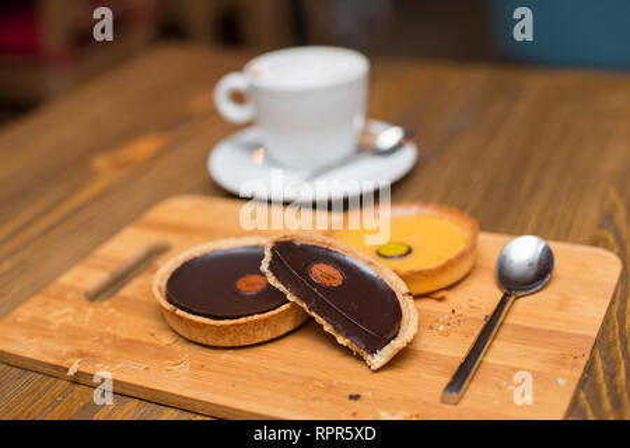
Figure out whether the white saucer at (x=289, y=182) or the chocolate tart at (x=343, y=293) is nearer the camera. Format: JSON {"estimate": "chocolate tart"}
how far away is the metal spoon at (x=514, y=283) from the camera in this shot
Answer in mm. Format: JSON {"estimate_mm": 669}
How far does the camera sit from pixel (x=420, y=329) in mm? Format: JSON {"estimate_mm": 643}
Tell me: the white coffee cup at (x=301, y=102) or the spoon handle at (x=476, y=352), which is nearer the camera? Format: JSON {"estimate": "spoon handle"}
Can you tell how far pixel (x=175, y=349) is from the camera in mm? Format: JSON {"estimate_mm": 643}
